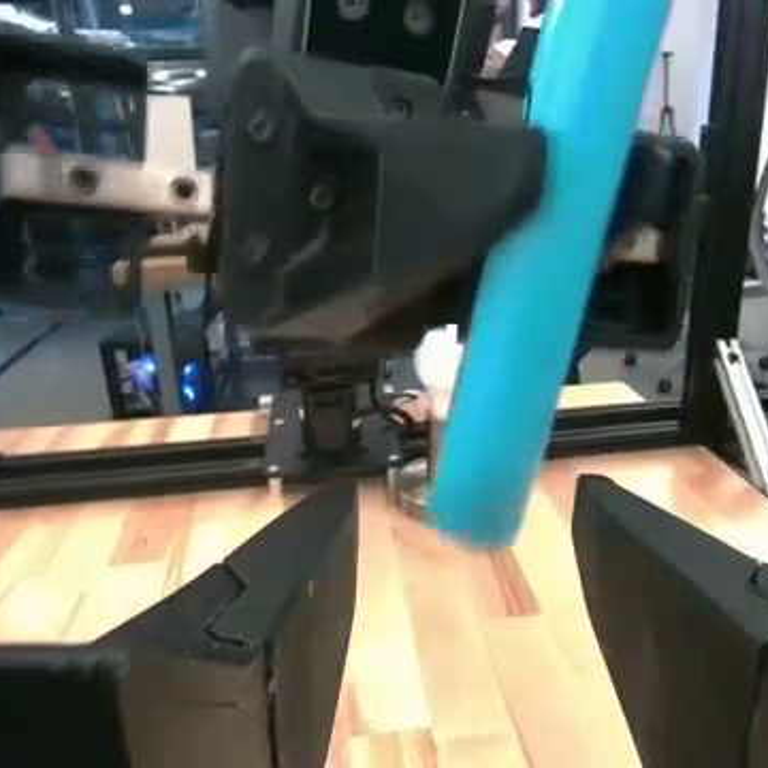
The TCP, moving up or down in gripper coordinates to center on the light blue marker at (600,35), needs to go 2.7 inches up.
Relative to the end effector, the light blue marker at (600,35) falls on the right.
